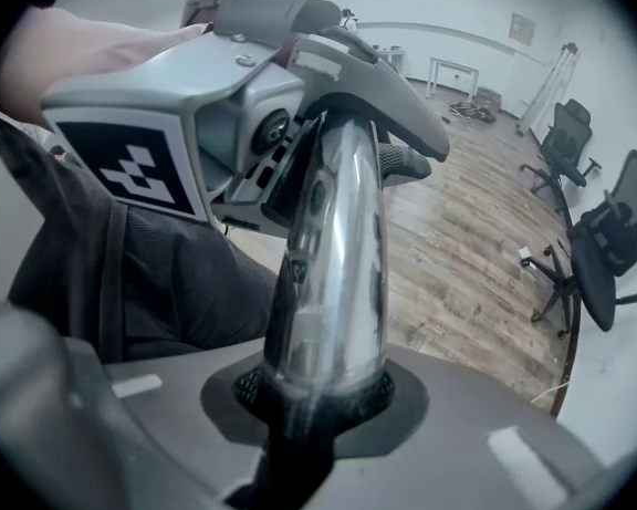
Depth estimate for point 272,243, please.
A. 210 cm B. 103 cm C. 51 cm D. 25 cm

B

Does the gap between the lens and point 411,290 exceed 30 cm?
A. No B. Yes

B

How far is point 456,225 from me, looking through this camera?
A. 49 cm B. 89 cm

B

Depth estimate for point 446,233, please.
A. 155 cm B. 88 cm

B

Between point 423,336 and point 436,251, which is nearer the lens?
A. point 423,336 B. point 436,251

A

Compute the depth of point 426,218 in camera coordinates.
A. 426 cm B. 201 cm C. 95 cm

C

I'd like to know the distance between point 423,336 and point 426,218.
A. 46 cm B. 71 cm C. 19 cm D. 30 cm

B

